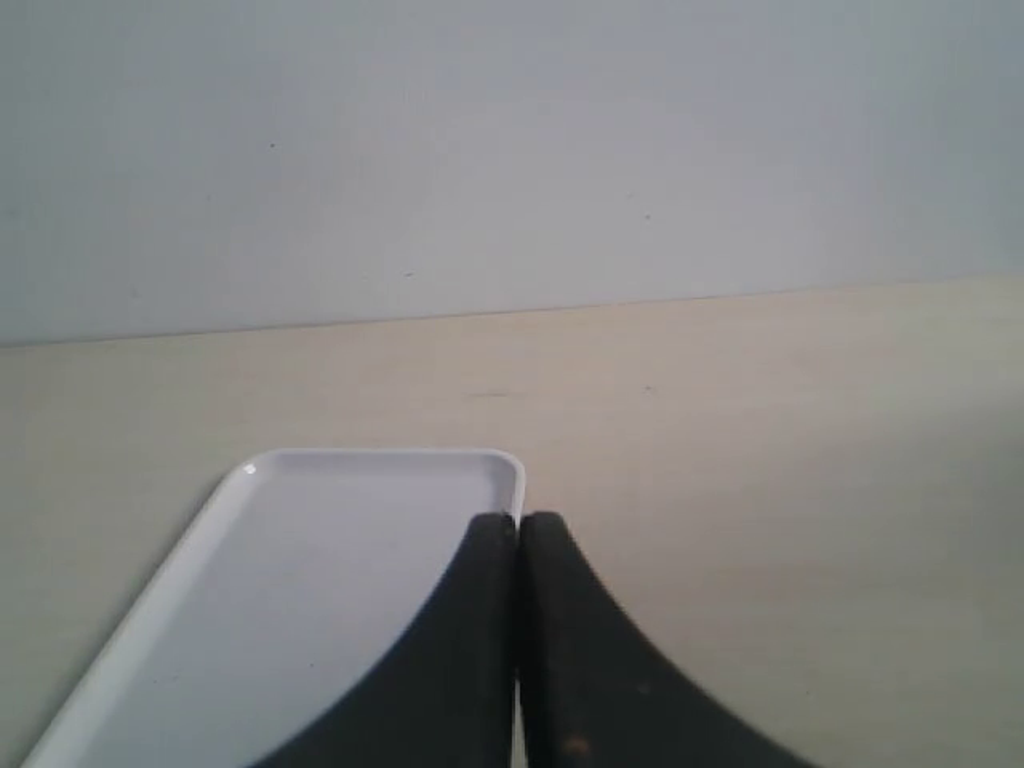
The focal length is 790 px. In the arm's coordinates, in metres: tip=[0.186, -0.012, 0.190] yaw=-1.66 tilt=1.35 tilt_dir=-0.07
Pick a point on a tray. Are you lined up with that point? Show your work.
Tray: at (322, 560)
Spot straight below the gripper: below the picture
Offset right in the picture ≈ -0.126 m
Offset up in the picture ≈ 0.228 m
Picture right, in the arm's axes = (cos(yaw), sin(yaw)) = (cos(-1.66), sin(-1.66)) = (-0.089, -0.996)
Picture up, in the arm's axes = (-sin(yaw), cos(yaw)) = (0.996, -0.089)
Move = offset right · picture right + offset up · picture up = -0.126 · (-0.089, -0.996) + 0.228 · (0.996, -0.089) = (0.238, 0.105) m
Target = tip + move = (0.186, -0.012) + (0.238, 0.105) = (0.424, 0.093) m
Length of the move = √(0.238² + 0.105²) = 0.260 m
Lined up (within 0.02 m)? 0.260 ≥ 0.02, so no
